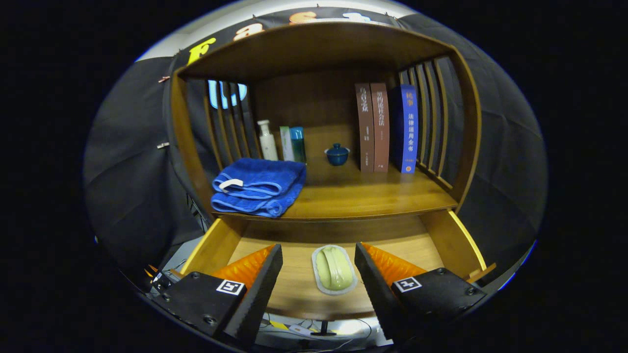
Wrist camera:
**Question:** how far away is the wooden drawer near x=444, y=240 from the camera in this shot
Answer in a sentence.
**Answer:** It's roughly 233 mm from the lens.

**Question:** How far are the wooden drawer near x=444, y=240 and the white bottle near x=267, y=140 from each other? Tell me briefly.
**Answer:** About 551 mm.

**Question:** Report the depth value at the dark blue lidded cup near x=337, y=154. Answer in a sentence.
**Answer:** It's roughly 450 mm from the lens.

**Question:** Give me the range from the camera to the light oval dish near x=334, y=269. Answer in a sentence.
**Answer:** That's 247 mm.

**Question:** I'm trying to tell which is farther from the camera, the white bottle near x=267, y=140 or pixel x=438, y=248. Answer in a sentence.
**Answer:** The white bottle near x=267, y=140, it's more distant.

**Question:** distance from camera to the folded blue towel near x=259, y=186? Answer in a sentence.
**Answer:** It's roughly 300 mm from the lens.

